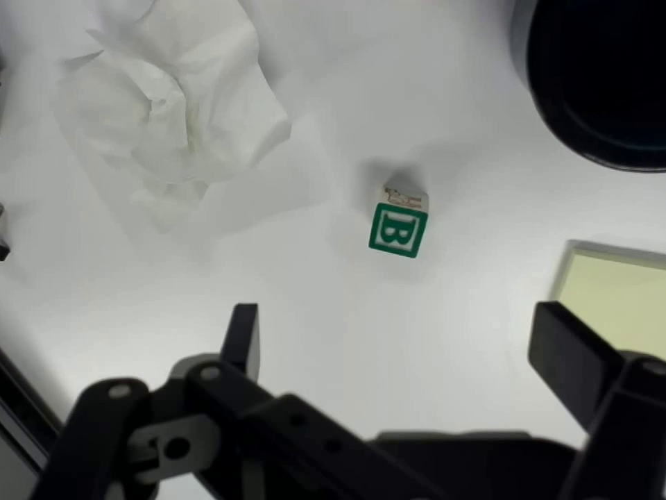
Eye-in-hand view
Tell me the distance between the camera and the spot at pixel (551, 166). Answer: Approx. 31.0cm.
Please determine how far apart the spot at pixel (464, 243) and the spot at pixel (211, 32) are. Answer: Approx. 20.8cm.
How far does the spot at pixel (464, 243) lie from the point of view of this shot? Answer: Approx. 34.1cm.
quick q: the spot at pixel (211, 32) under 22cm from the cam? Return a boolean. Answer: False
What distance is the spot at pixel (436, 30) from the camera at? Answer: Approx. 28.6cm.
Estimate depth: the spot at pixel (518, 339). Answer: Approx. 36.7cm.
